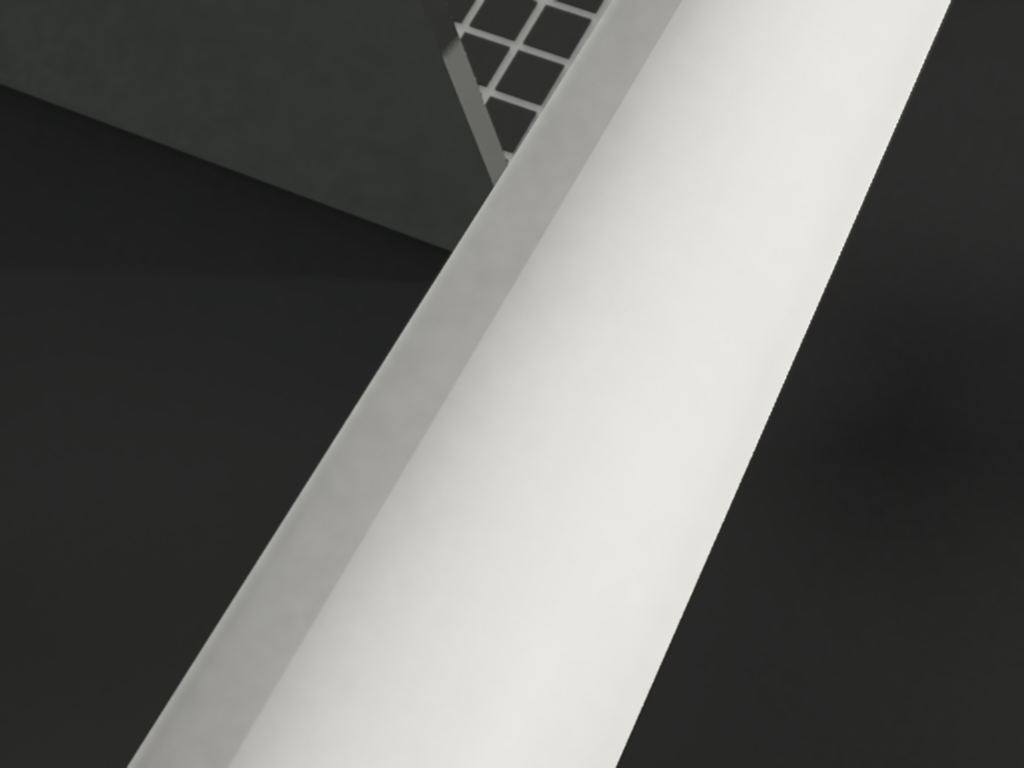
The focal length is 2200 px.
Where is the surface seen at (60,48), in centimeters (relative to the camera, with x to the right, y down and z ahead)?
(-13.5, -10.1, 66.0)

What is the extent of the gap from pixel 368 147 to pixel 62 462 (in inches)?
5.18

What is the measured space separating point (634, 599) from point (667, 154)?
0.079 m

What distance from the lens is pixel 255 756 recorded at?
258mm

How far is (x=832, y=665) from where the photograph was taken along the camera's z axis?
1.917 ft

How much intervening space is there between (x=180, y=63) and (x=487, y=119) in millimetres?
101

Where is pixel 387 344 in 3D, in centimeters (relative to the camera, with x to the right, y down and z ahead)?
(-3.7, -1.2, 65.1)

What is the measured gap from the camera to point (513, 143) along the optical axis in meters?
0.665

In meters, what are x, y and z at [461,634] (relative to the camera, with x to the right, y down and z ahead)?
(-0.006, 0.031, 0.274)

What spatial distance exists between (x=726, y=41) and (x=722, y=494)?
0.083 metres

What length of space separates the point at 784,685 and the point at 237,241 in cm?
22.0

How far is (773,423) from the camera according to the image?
0.622m

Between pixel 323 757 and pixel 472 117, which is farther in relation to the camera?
pixel 472 117

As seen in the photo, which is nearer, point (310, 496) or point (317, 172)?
point (310, 496)

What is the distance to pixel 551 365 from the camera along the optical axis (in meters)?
0.306

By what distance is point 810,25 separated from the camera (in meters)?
0.371

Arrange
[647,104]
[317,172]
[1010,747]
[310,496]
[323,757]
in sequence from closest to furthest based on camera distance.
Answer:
1. [323,757]
2. [310,496]
3. [647,104]
4. [1010,747]
5. [317,172]

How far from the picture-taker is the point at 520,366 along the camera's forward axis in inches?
12.05

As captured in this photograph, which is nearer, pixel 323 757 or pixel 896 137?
pixel 323 757

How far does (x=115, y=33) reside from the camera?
627 mm

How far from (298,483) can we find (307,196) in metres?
0.098

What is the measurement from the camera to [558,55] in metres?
0.680

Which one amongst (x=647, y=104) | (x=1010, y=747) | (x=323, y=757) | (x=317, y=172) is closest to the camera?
(x=323, y=757)
